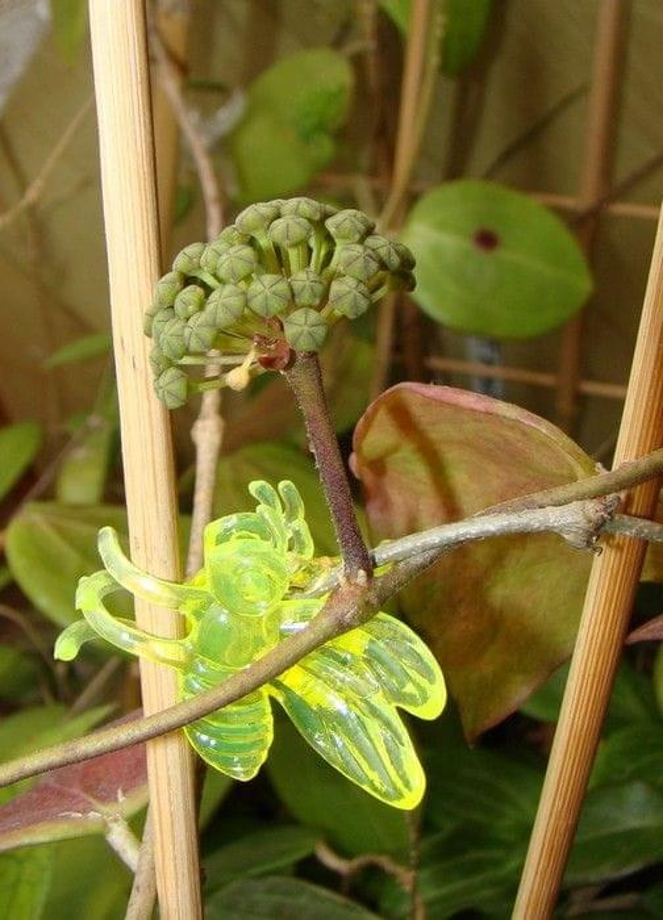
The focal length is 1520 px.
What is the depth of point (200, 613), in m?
0.180
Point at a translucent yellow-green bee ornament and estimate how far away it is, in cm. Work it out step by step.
Location: (250, 628)
Endpoints: (100, 539), (424, 778)
Size in the image = √((424 − 100)² + (778 − 539)²) = 403 px
Physical size ≈ 4.8 cm
Distance = focal length × physical size ÷ size in the image = 1520 × 4.8 ÷ 403 = 18.1 cm
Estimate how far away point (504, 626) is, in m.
0.226
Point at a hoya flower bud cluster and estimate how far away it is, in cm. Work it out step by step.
Location: (266, 293)
Endpoints: (150, 356), (379, 235)
Size in the image = √((379 − 150)² + (356 − 235)²) = 259 px
Physical size ≈ 2.7 cm
Distance = focal length × physical size ÷ size in the image = 1520 × 2.7 ÷ 259 = 15.8 cm
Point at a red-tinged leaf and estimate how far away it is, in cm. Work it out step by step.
Location: (487, 578)
Endpoints: (432, 387), (521, 699)
Size in the image = √((521 − 432)² + (699 − 387)²) = 324 px
Physical size ≈ 4.8 cm
Distance = focal length × physical size ÷ size in the image = 1520 × 4.8 ÷ 324 = 22.5 cm
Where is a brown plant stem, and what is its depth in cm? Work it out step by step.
Location: (328, 461)
Endpoints: (299, 354), (362, 577)
Size in the image = √((362 − 299)² + (577 − 354)²) = 232 px
Physical size ≈ 2.5 cm
Distance = focal length × physical size ÷ size in the image = 1520 × 2.5 ÷ 232 = 16.4 cm
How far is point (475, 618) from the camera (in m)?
0.227
